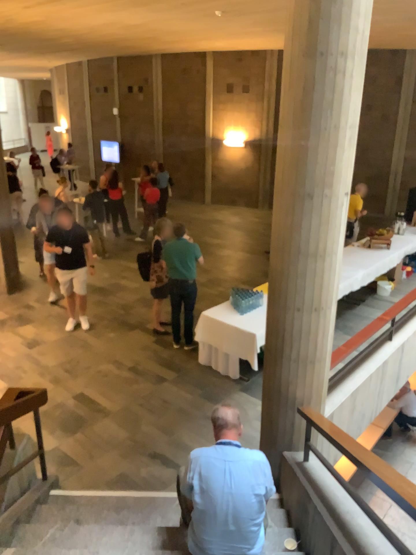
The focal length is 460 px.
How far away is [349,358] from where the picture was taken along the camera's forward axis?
186 inches

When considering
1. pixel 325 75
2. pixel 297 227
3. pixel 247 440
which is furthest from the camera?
pixel 247 440

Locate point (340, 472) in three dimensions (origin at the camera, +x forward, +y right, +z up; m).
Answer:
(2.46, 0.70, -1.06)

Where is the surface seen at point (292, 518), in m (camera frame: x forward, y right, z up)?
(3.28, 0.60, -1.74)

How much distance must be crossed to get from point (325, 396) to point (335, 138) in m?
2.56

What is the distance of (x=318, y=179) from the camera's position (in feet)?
10.3

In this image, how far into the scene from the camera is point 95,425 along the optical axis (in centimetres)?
493

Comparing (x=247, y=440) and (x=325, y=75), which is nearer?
(x=325, y=75)

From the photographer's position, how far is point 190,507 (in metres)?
3.05

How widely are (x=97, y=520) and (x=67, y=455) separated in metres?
1.17

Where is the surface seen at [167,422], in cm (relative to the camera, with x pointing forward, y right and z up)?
(498, -43, -162)

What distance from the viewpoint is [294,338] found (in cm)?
353

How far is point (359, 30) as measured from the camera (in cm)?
294

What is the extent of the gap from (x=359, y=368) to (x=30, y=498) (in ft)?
10.6

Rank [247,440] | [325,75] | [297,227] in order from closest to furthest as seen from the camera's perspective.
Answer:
[325,75] < [297,227] < [247,440]

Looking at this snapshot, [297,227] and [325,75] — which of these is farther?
[297,227]

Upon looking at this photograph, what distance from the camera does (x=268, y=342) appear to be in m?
3.64

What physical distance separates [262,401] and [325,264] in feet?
4.18

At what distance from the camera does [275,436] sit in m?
3.79

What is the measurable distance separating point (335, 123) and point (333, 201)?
0.52 meters

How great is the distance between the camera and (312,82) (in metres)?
2.92

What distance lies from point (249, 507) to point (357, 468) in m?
0.68
